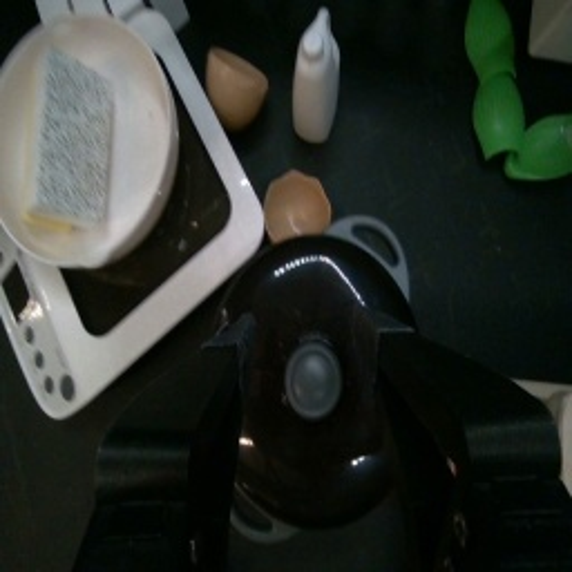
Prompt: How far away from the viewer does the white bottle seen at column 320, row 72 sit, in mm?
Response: 214mm

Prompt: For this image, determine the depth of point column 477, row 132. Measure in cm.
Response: 26.7cm

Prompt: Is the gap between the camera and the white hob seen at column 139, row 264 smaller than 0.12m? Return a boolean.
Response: false

